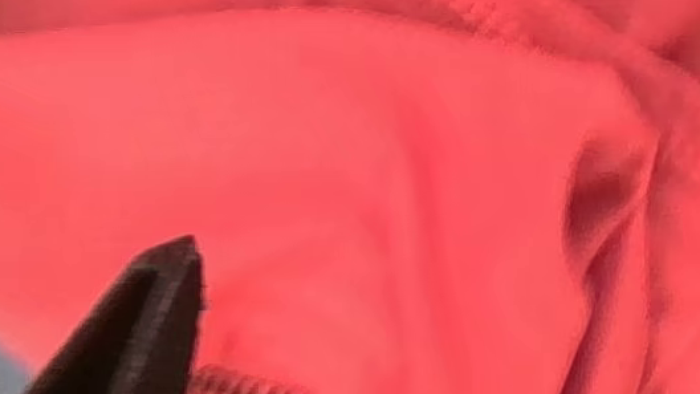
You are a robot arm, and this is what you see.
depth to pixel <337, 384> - 17 cm
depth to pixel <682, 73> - 14 cm
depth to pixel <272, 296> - 18 cm
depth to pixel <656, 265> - 15 cm
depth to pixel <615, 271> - 15 cm
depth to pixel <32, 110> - 19 cm
